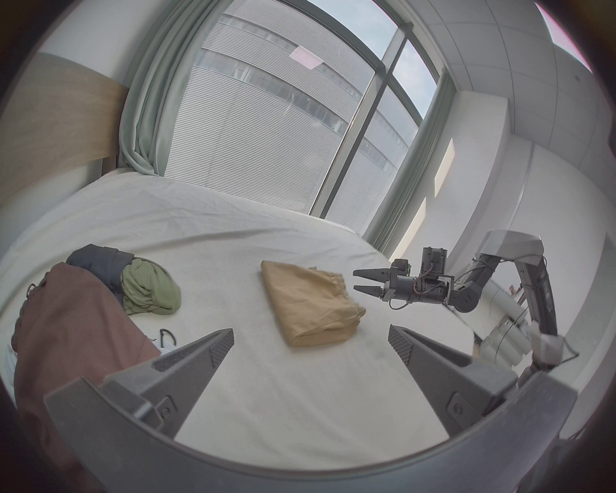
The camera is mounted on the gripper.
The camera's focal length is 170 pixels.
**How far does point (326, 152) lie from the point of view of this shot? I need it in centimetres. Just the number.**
135.8

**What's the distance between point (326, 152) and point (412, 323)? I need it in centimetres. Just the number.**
141.7

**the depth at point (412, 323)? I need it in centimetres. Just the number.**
55.0

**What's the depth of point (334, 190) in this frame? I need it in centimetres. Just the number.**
146.5

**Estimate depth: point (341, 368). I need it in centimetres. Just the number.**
29.3

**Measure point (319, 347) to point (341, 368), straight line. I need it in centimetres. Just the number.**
6.5

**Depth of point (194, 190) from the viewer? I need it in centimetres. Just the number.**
80.8

